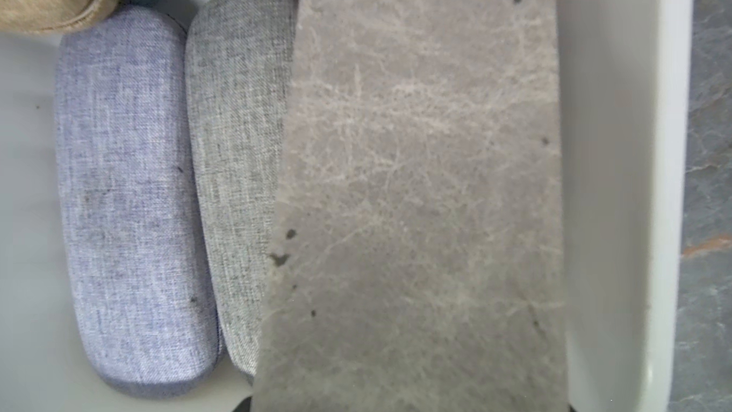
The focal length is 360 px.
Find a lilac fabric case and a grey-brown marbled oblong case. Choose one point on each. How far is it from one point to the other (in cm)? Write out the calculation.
Lilac fabric case: at (130, 215), depth ~ 14.5 cm
Grey-brown marbled oblong case: at (414, 25), depth ~ 8.5 cm
Difference across the image ~ 12.0 cm
Depth difference = 14.5 - 8.5 = 6.0 cm
Total distance = sqrt(difference across the image**2 + depth difference**2) = sqrt(12.0**2 + 6.0**2) = 13.4 cm
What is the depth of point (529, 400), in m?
0.066
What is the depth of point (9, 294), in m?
0.151
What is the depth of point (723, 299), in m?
0.161
